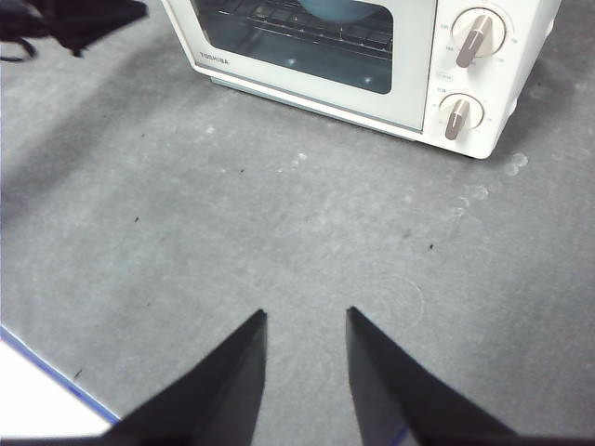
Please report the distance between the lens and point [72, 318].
It's roughly 0.396 m from the lens.
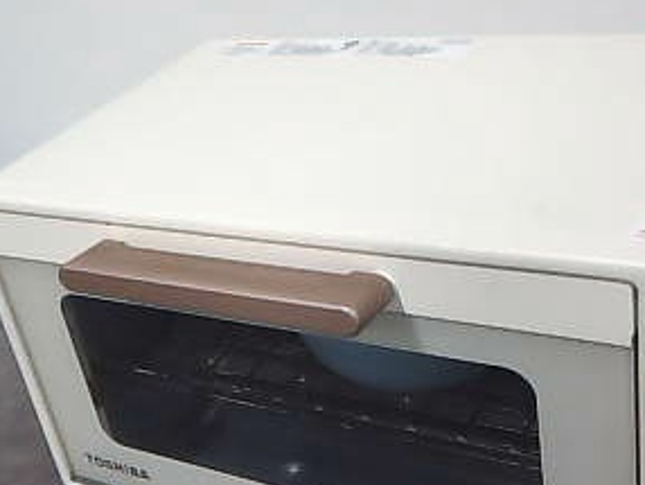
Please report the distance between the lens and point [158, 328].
It's roughly 0.468 m from the lens.
